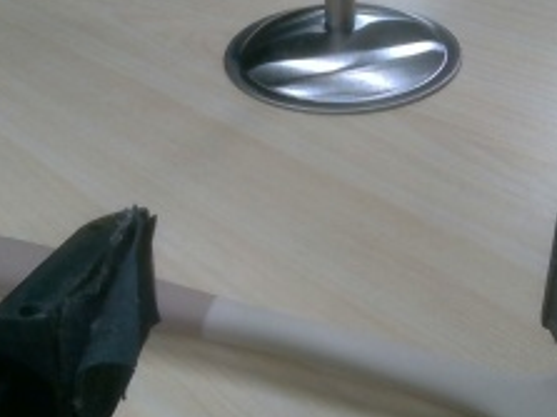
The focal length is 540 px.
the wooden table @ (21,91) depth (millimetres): 341
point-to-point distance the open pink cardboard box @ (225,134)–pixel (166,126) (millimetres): not in this picture
